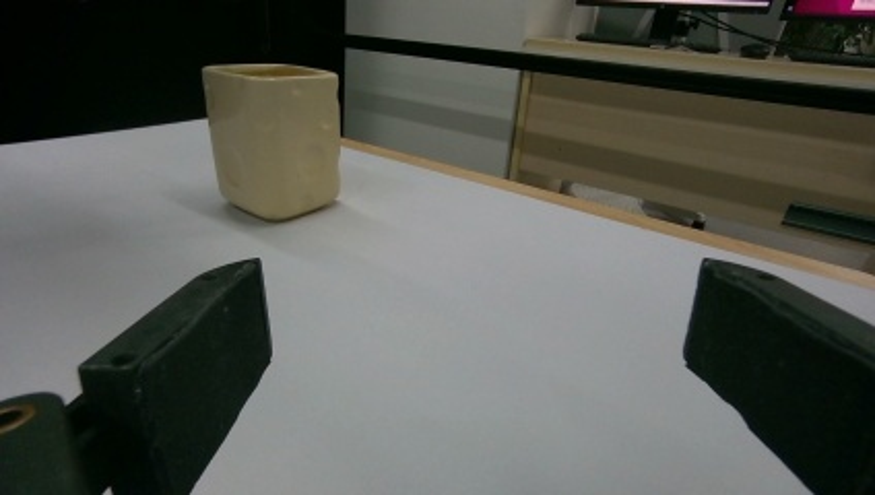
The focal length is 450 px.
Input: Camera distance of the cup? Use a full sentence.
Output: The distance between the lens and the cup is 323 mm.
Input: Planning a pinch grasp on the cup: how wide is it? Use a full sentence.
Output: The real-world width of the cup is close to 99 mm.
